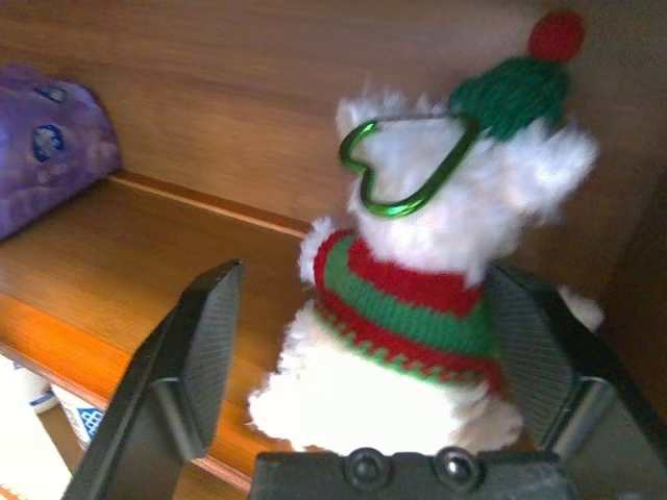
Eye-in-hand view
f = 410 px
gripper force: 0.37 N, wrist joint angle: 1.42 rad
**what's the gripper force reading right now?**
the gripper force reads 0.37 N.

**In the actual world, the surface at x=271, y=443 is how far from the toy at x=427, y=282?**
87 mm

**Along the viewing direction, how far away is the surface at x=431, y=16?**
202 mm

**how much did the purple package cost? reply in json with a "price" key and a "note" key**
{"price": null, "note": "can't tell the price from the photo"}

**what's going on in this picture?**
a gripper is reaching toward a fluffy white stuffed animal in a knitted outfit on a wooden shelf, with a green carabiner in front of its face and a purple package off to the left.

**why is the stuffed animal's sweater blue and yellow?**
the sweater is actually red and green, not blue and yellow.

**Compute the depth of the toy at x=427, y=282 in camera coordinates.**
123 mm

